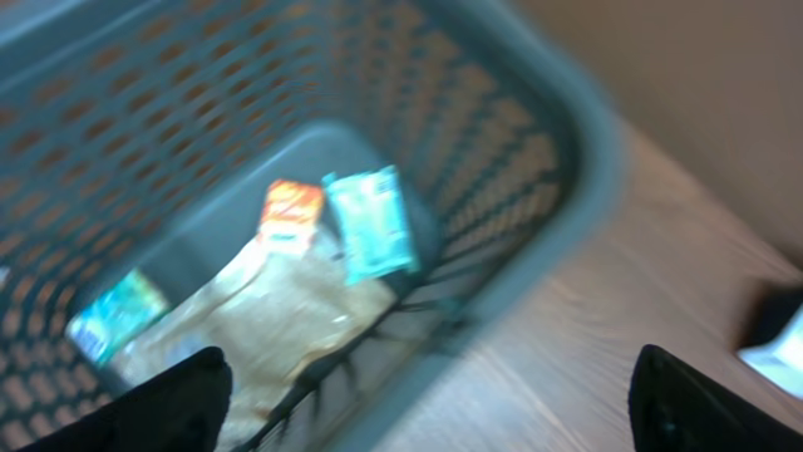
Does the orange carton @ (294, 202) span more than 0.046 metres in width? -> Yes.
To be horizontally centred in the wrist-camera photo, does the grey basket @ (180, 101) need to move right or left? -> right
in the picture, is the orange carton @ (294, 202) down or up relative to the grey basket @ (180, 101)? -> down
